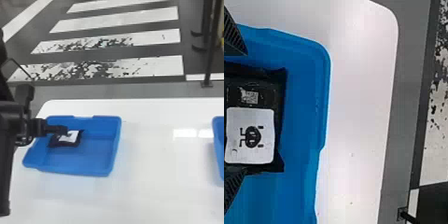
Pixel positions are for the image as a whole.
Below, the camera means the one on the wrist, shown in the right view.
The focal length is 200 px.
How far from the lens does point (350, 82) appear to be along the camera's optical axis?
1.095 feet

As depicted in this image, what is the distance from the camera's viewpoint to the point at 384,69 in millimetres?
373

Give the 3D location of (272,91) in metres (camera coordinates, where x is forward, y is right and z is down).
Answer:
(0.239, -0.076, -0.024)

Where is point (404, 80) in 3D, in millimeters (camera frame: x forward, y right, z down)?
(1503, 492, -227)

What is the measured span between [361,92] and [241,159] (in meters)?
0.215

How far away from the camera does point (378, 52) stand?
1.185 ft

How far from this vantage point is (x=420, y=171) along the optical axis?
1.688 m

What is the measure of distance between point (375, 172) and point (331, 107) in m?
0.159

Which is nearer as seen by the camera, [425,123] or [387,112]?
[387,112]

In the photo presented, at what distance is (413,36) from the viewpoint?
1.515m

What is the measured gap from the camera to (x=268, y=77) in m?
0.239

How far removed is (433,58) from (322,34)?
5.247ft

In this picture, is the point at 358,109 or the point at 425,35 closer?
the point at 358,109

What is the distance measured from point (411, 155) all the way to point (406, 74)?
62.4cm

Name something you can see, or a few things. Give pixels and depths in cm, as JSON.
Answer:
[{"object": "lone packet", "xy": [248, 137], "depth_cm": 21.9}]

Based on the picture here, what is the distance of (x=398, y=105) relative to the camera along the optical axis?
1.490 m

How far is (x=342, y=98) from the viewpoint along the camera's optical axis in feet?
1.075

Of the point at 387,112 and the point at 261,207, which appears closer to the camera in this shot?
the point at 261,207
